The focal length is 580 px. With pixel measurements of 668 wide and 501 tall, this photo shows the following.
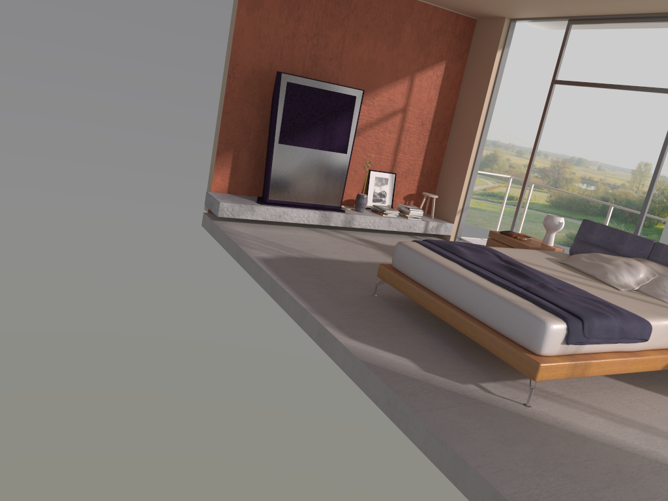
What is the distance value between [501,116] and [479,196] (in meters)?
3.43

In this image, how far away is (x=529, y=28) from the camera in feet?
75.7

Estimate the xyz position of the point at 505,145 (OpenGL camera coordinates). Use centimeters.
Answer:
(718, 437, -2416)

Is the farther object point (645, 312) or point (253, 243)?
point (253, 243)

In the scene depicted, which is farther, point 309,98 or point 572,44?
point 572,44

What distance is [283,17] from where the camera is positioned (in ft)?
22.9

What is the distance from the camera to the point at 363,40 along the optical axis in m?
7.56

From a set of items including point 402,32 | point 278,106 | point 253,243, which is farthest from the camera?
point 402,32

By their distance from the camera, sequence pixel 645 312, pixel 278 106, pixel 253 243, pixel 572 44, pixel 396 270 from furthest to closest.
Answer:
pixel 572 44, pixel 278 106, pixel 253 243, pixel 396 270, pixel 645 312

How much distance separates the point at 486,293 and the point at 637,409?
1302 mm

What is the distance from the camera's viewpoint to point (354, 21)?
24.3 ft

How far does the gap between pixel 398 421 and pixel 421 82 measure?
229 inches

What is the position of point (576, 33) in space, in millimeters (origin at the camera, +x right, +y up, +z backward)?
(9540, 8538, -22773)

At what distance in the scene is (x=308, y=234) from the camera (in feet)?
23.7

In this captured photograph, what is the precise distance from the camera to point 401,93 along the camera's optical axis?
806 centimetres

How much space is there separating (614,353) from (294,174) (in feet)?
14.1

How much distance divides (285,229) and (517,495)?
493 centimetres

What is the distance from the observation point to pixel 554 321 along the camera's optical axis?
376 cm

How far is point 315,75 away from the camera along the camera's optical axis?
7402 millimetres

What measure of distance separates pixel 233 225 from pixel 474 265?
128 inches

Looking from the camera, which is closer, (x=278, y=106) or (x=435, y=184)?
(x=278, y=106)

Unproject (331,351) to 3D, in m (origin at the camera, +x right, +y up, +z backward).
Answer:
(-0.02, -0.75, -4.29)

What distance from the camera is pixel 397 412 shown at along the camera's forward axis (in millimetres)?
3538
